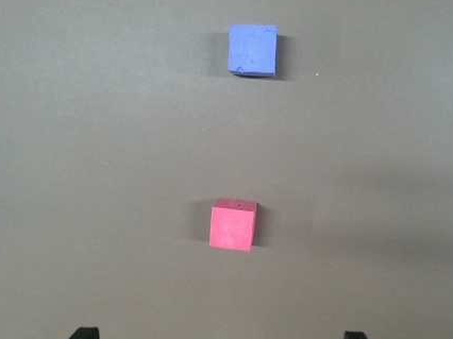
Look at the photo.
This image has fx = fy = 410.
With fingers that open to 0.03 meters, is the red-pink cube at 234,224 too wide for the gripper to close around it? True or false? True.
In the image, is the red-pink cube at 234,224 up or down from the purple-blue cube at 253,50? Down.
